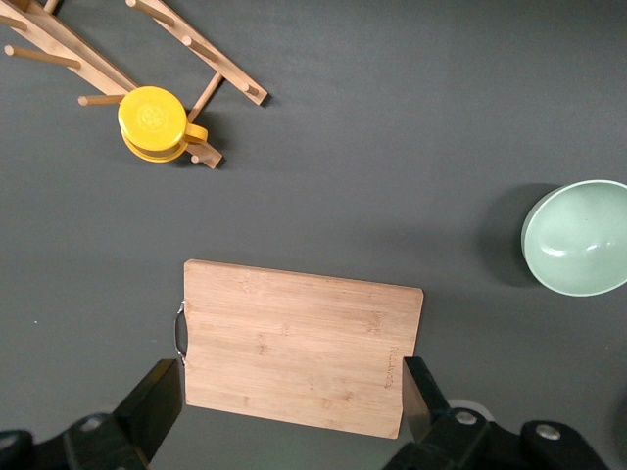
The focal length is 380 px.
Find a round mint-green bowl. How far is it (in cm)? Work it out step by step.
Position in the image: (575, 227)
Endpoints: (574, 184), (574, 295)
Size in pixels = 295 - 184 = 111 px
Physical size ~ 13.0 cm
Distance = focal length * physical size / size in pixels = 380 * 13.0 / 111 = 44.5 cm
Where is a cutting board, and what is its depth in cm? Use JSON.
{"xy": [297, 348], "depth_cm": 54.1}
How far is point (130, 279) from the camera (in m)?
0.563
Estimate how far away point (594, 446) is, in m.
0.540
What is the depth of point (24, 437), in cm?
10.1
